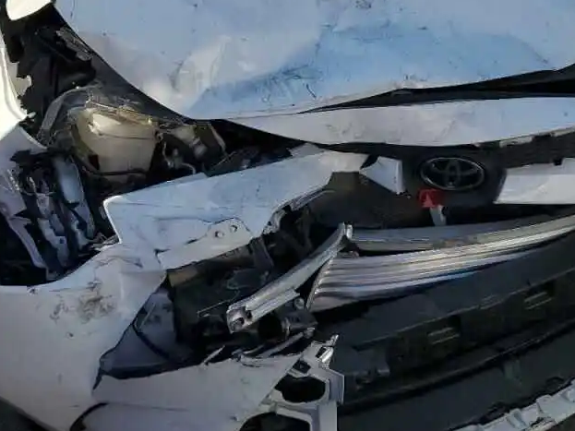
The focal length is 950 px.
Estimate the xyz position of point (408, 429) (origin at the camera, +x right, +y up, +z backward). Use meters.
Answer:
(0.28, -0.49, -2.20)

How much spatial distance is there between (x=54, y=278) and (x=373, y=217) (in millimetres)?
770

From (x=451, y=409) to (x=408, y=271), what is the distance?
0.34 metres

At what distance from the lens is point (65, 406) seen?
6.99ft

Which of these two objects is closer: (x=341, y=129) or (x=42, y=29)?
(x=341, y=129)

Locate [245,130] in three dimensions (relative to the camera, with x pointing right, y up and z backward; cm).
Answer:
(-10, 21, -231)

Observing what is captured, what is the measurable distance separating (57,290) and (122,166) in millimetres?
481

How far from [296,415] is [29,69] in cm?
121

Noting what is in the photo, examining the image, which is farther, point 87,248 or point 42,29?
point 42,29

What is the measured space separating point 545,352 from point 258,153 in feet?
2.89

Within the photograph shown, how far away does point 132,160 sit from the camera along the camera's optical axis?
2422 mm

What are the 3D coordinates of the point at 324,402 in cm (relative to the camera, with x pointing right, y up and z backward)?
(8, -42, -215)

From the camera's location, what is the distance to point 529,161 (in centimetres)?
222

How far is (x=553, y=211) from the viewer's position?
2371 mm

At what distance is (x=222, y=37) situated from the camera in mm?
2320

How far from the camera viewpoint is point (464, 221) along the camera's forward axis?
92.5 inches

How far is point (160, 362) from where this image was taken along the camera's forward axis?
82.2 inches

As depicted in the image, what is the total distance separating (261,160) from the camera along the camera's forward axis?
87.1 inches

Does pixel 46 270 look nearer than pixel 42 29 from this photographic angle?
Yes

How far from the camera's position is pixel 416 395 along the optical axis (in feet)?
7.38

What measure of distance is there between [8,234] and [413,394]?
42.6 inches
